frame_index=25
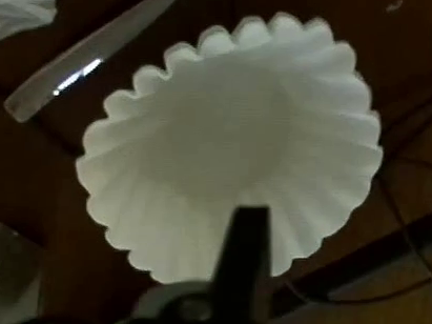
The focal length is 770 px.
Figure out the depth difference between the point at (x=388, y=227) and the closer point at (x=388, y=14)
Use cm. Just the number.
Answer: 7.9
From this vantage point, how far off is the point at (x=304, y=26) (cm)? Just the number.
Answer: 38.5
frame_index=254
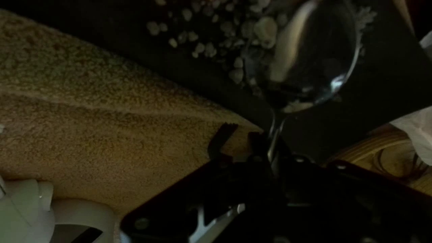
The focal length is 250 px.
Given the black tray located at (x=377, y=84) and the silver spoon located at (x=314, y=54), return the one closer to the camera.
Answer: silver spoon
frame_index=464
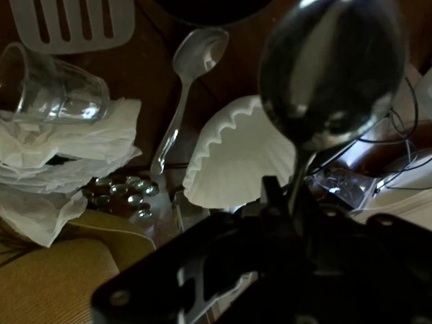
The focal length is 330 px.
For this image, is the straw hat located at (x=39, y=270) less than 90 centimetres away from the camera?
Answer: yes
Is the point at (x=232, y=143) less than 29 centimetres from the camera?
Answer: no
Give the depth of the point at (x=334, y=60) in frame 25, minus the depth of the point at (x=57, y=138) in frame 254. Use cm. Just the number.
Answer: 20.7
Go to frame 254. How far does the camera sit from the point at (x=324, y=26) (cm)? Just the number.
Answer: 11.2
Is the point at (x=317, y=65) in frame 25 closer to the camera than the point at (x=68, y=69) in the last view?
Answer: no
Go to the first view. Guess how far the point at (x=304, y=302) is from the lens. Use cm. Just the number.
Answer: 46.5
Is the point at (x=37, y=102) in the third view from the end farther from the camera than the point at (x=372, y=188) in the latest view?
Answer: no
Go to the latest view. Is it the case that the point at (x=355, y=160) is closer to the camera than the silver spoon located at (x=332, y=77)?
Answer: no
